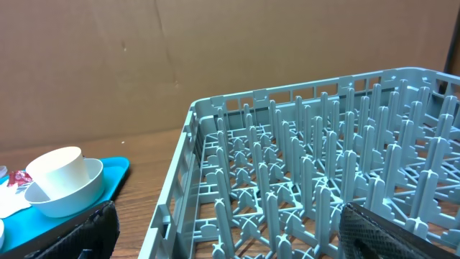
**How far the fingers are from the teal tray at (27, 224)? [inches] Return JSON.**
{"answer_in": 17.7}

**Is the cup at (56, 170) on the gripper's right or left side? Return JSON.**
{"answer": "left"}

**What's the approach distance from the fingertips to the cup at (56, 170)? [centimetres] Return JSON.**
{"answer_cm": 21.9}

